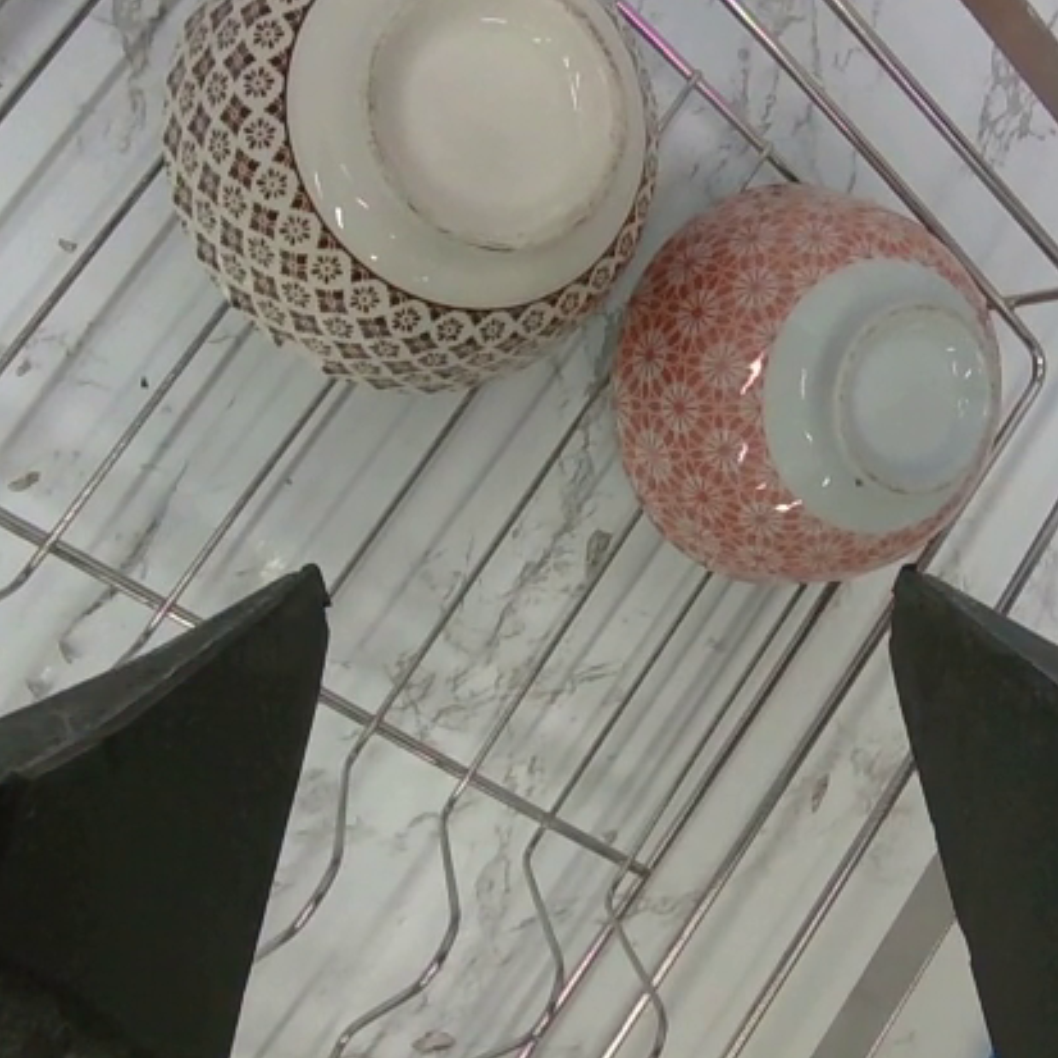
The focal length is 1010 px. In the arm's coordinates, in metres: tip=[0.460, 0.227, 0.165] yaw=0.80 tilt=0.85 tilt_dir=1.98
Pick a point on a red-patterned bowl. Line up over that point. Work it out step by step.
Red-patterned bowl: at (808, 380)
Spot straight below the gripper: (403, 487)
Error right in the image: about 0.082 m
Error up in the image: about 0.030 m
Image right, in the arm's axes = (cos(yaw), sin(yaw)) = (cos(0.80), sin(0.80)) = (0.697, 0.717)
Image up, in the arm's axes = (-sin(yaw), cos(yaw)) = (-0.717, 0.697)
Move = error right * image right + error up * image up = 0.082 * (0.697, 0.717) + 0.030 * (-0.717, 0.697) = (0.036, 0.080) m
Target = tip + move = (0.460, 0.227) + (0.036, 0.080) = (0.496, 0.307) m
Length of the move = sqrt(0.036^2 + 0.080^2) = 0.088 m
Lined up to begin with (within 0.02 m)? 0.088 >= 0.02, so no
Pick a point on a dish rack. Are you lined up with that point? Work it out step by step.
Dish rack: at (608, 951)
Spot straight below the gripper: (403, 487)
Error right in the image: about 0.065 m
Error up in the image: about -0.160 m
Image right, in the arm's axes = (cos(yaw), sin(yaw)) = (cos(0.80), sin(0.80)) = (0.697, 0.717)
Image up, in the arm's axes = (-sin(yaw), cos(yaw)) = (-0.717, 0.697)
Move = error right * image right + error up * image up = 0.065 * (0.697, 0.717) + (-0.160) * (-0.717, 0.697) = (0.160, -0.065) m
Target = tip + move = (0.460, 0.227) + (0.160, -0.065) = (0.620, 0.162) m
Length of the move = sqrt(0.160^2 + (-0.065)^2) = 0.173 m
Lined up (within 0.02 m)? 0.173 >= 0.02, so no
